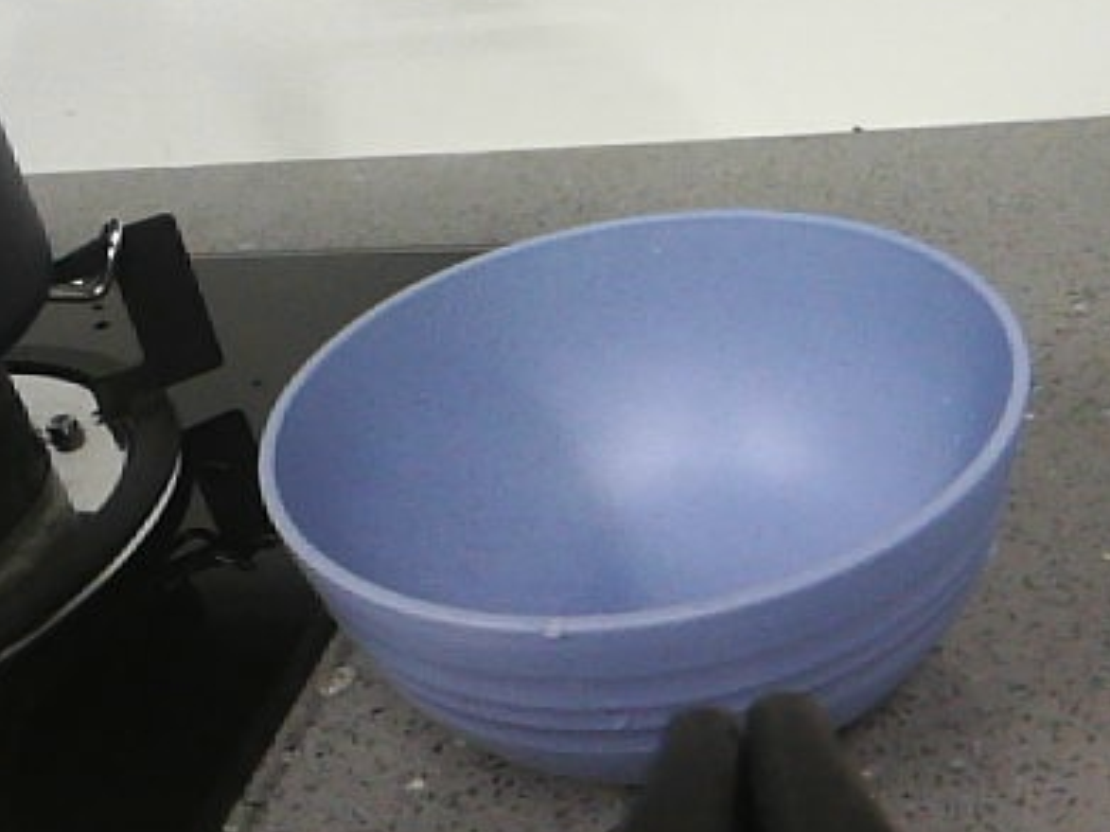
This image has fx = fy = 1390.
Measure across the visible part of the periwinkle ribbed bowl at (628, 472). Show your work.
True size ≈ 12.8 cm
Edges: (315, 584), (1029, 386)
Apparent size = √((1029 − 315)² + (584 − 386)²) = 741 px
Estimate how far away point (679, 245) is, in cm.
33.3
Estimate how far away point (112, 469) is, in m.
0.379
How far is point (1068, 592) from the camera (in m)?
0.313
